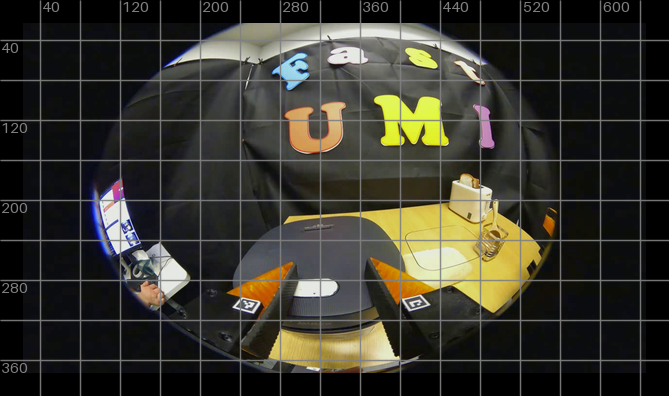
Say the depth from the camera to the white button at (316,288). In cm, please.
13.0 centimeters.
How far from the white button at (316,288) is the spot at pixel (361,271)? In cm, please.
5.4 centimeters.
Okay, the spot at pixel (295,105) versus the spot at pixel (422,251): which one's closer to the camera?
The spot at pixel (422,251).
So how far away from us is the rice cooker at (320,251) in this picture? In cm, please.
19.6 centimeters.
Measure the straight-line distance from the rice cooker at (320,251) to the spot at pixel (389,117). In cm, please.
66.2 centimeters.
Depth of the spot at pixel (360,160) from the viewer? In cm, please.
65.1 centimeters.
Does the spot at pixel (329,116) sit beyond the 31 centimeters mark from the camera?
Yes.
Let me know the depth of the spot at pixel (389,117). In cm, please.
55.5 centimeters.
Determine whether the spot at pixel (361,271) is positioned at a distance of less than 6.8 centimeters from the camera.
No.
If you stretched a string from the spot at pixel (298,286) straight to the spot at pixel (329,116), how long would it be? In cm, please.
72.6 centimeters.
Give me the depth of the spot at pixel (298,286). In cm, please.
13.1 centimeters.
